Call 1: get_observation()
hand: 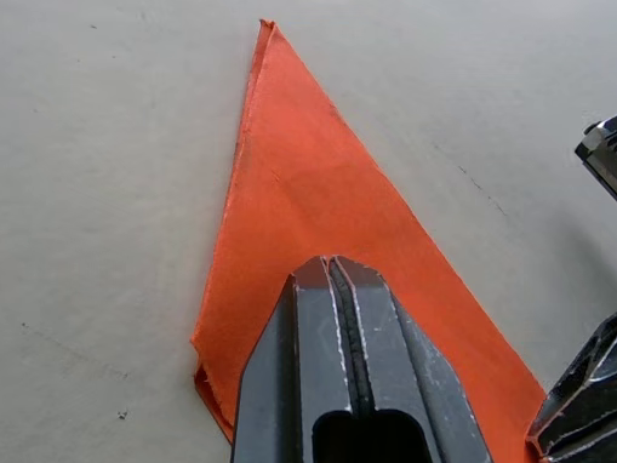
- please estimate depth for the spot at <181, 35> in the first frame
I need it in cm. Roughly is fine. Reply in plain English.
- The depth of the spot at <181, 35> in the first frame is 13 cm.
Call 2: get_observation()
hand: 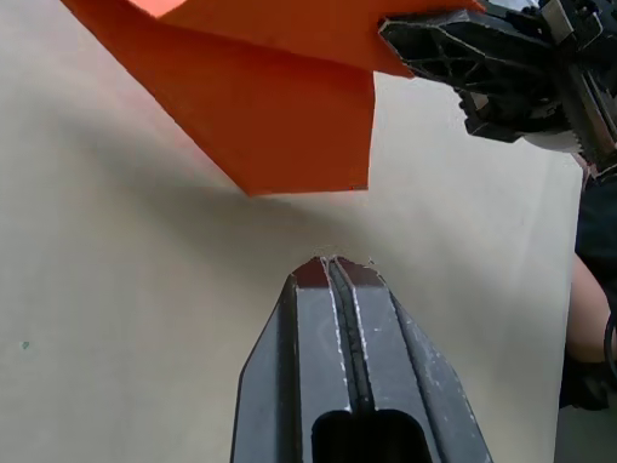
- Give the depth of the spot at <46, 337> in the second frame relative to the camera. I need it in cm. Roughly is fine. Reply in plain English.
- The camera sees the spot at <46, 337> in the second frame at a depth of 11 cm.
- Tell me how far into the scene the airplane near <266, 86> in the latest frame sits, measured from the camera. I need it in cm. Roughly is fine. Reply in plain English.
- The camera sees the airplane near <266, 86> in the latest frame at a depth of 16 cm.
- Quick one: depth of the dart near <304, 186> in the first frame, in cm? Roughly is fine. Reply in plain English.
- Measured from the camera, the dart near <304, 186> in the first frame is 11 cm away.
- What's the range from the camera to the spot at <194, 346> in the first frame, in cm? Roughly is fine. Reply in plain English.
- Looking through the camera, the spot at <194, 346> in the first frame is about 9 cm away.
